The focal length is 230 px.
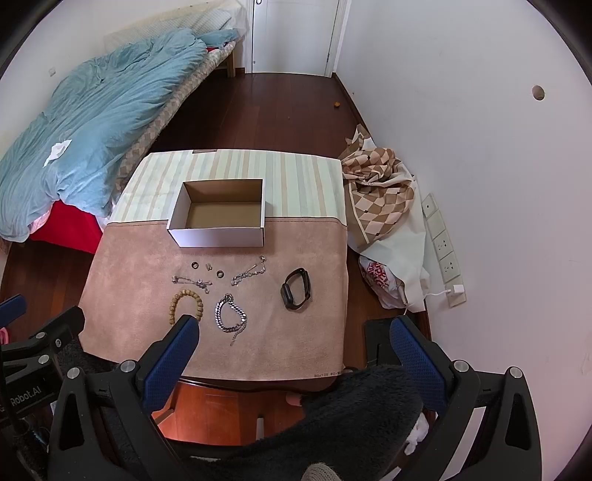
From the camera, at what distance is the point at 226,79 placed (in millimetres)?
1777

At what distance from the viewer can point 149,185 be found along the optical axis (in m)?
0.501

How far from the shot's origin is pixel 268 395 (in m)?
0.681

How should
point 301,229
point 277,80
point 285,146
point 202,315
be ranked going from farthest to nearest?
point 277,80 → point 285,146 → point 301,229 → point 202,315

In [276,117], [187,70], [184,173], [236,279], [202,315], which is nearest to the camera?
[202,315]

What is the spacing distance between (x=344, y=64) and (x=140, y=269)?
7.669 feet

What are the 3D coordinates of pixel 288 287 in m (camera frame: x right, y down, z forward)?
(-0.010, 0.061, 0.384)

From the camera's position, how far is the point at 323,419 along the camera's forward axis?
0.283 meters

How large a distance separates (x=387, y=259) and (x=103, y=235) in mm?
879

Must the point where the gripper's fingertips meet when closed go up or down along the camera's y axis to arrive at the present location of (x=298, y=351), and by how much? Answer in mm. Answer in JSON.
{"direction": "down", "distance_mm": 135}

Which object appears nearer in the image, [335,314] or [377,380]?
[377,380]

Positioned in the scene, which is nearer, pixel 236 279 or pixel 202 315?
pixel 202 315

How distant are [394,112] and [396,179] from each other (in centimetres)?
49.7

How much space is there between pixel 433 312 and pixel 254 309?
0.727 m

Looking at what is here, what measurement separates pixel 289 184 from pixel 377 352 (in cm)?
67.9

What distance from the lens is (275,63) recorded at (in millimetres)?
1797

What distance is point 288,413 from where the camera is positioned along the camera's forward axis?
655 millimetres

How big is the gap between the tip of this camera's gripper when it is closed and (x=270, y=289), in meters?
0.290

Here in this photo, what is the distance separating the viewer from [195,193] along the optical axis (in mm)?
456

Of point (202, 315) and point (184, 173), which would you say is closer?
point (202, 315)

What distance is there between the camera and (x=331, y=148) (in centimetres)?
131.3

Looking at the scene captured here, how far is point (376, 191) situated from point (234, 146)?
876 millimetres

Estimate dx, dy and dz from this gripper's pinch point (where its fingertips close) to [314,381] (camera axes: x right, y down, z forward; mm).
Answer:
(33, 187, 217)

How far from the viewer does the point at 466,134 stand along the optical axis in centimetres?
52.2

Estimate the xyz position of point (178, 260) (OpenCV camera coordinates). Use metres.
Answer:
(-0.232, 0.018, 0.418)

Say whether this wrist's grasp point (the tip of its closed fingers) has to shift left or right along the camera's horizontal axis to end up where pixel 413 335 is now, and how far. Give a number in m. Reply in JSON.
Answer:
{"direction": "right", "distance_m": 0.052}

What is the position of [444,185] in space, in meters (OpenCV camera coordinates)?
(0.557, -0.243, 0.686)
